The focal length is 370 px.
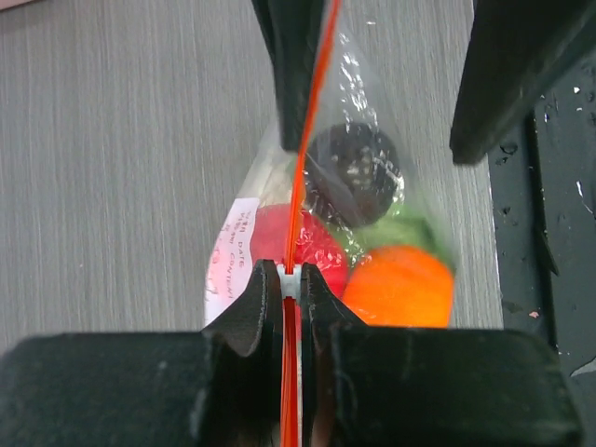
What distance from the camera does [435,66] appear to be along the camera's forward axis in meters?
0.349

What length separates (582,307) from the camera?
1.036 ft

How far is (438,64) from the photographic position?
13.71 inches

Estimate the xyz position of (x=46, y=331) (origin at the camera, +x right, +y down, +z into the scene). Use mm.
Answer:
(-289, 121, 414)

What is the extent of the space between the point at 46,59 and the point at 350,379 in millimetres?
544

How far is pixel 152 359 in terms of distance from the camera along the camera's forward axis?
0.032 meters

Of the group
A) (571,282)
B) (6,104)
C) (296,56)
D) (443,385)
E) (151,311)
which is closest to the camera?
(443,385)

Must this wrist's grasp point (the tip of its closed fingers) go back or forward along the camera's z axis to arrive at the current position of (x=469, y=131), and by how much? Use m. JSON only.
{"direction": "back", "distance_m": 0.029}

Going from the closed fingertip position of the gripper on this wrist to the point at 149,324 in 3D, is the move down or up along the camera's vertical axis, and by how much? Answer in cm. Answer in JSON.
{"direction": "down", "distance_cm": 8.8}

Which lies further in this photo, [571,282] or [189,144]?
[189,144]

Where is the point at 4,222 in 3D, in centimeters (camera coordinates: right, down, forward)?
(-35.1, -0.4, 43.1)

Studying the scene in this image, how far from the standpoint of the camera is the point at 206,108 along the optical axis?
1.279 ft

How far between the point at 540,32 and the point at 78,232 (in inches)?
17.71

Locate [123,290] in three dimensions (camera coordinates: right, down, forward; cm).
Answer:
(-19.2, 7.1, 39.8)

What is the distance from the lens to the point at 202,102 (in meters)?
0.391

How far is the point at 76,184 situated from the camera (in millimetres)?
415

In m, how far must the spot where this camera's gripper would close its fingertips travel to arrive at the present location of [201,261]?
0.254

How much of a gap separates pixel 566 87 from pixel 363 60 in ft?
0.605

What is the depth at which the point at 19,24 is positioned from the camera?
0.439 meters

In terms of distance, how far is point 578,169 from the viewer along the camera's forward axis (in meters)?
0.322

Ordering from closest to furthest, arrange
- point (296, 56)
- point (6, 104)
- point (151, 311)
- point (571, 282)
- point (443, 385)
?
point (443, 385), point (296, 56), point (571, 282), point (151, 311), point (6, 104)

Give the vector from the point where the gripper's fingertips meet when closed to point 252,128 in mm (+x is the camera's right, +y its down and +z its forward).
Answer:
(-44, -118, 230)

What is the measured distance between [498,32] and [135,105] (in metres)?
0.392

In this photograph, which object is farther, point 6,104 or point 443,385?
point 6,104

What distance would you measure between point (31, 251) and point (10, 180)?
9.1cm

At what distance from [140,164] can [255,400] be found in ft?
1.299

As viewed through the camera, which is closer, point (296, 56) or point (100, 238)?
point (296, 56)
